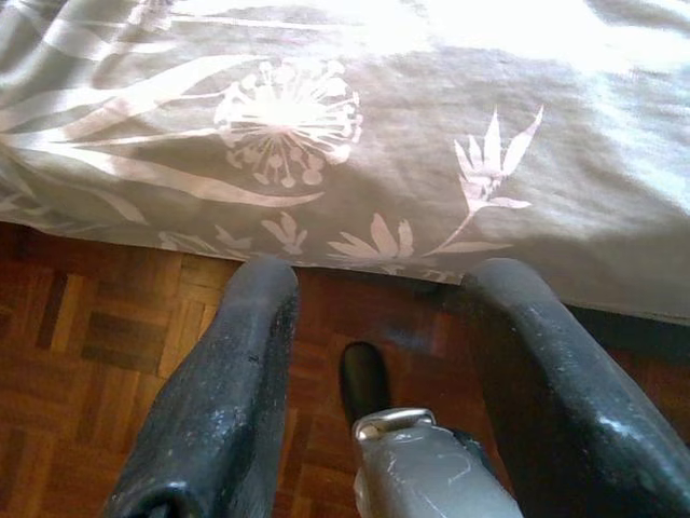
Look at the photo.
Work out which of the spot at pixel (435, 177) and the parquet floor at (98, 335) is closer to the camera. Should be the spot at pixel (435, 177).
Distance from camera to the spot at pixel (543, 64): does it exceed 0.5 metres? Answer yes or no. no
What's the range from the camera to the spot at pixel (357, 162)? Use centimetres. Maybe 26.0 centimetres.
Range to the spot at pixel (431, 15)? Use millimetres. Roughly 253 millimetres.
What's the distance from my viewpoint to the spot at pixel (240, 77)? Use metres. I'd say 0.260 metres.
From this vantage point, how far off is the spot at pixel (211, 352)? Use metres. It's about 0.066 metres away.
